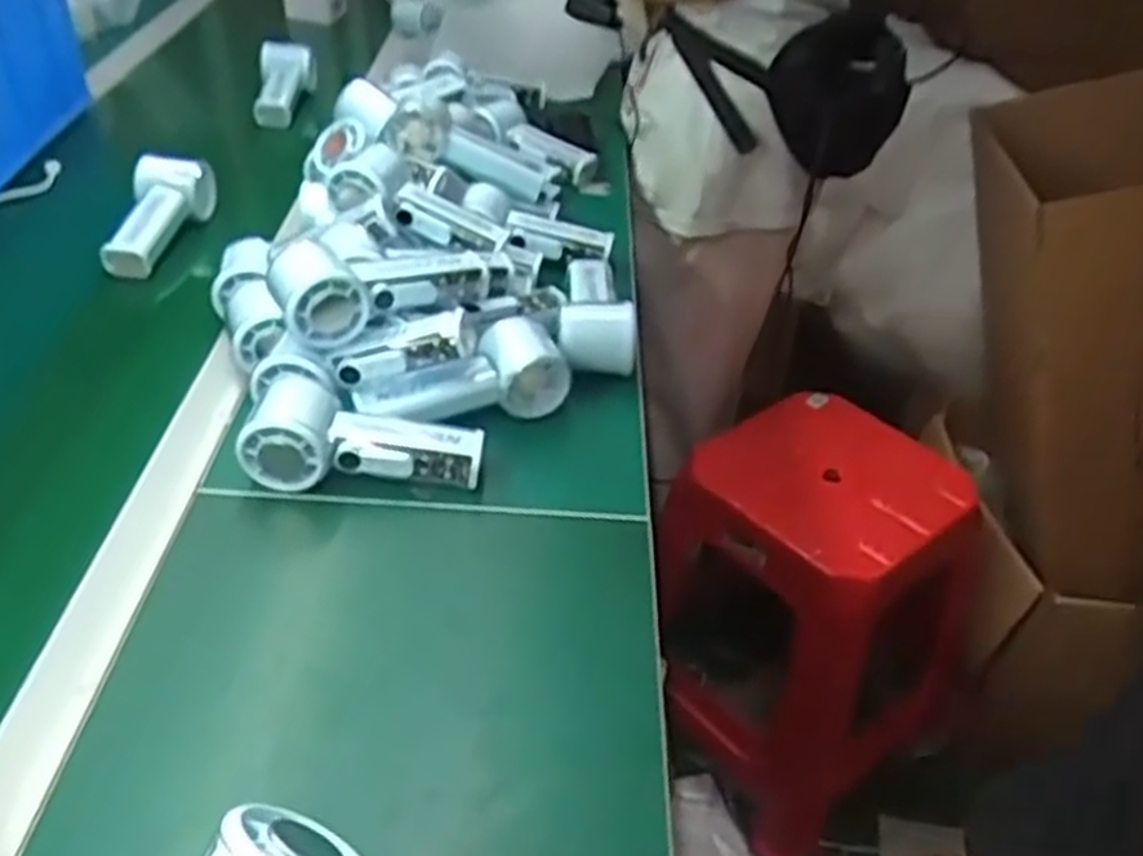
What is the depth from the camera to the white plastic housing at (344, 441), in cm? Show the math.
Edges: (248, 419), (475, 488)
Real size across the view: about 15.5 cm
Size in pixels = sqrt((475 - 248)^2 + (488 - 419)^2) = 237 px
Focal length: about 960 px
Distance = focal length * real size / size in pixels = 960 * 15.5 / 237 = 62.8 cm
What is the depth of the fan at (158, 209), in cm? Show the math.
Edges: (187, 159), (136, 279)
Real size across the view: about 11.8 cm
Size in pixels = sqrt((187 - 136)^2 + (279 - 159)^2) = 130 px
Distance = focal length * real size / size in pixels = 960 * 11.8 / 130 = 87.1 cm
